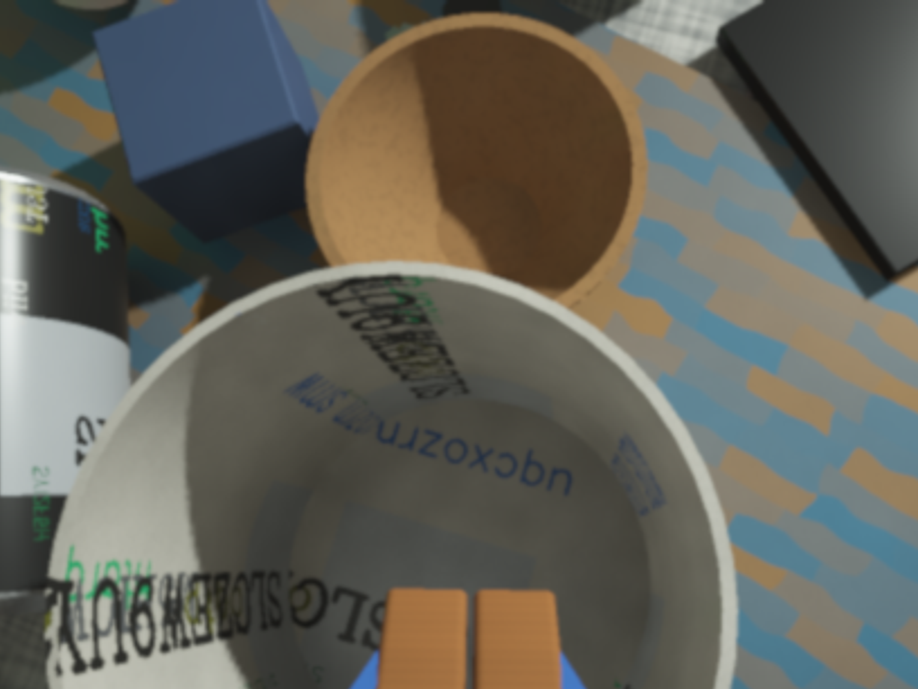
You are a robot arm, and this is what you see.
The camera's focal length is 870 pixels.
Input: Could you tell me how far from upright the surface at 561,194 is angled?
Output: 42°
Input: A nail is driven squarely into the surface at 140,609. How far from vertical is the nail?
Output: 90°
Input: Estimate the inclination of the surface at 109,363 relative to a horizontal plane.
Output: 88°
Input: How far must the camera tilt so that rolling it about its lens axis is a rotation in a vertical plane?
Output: 74°
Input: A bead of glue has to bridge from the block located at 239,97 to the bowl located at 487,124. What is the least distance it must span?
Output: 0.3 cm
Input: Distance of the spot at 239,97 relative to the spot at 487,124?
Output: 7.1 cm
